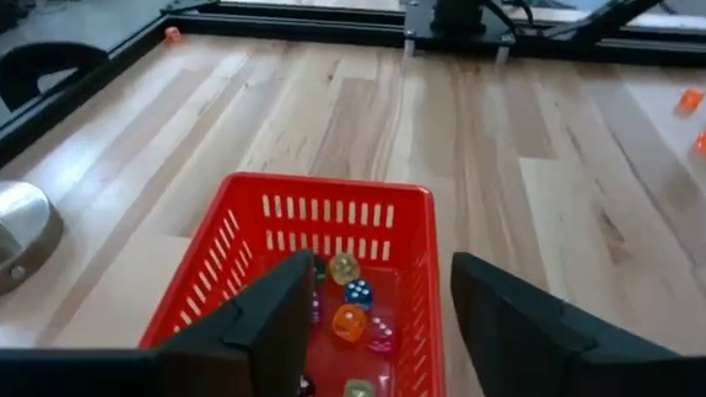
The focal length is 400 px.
| point (504, 349)/point (216, 60) closer to camera | point (504, 349) |
| depth at point (271, 177) | 22 cm |
| farther target (point (462, 10), point (356, 386)) | point (462, 10) |
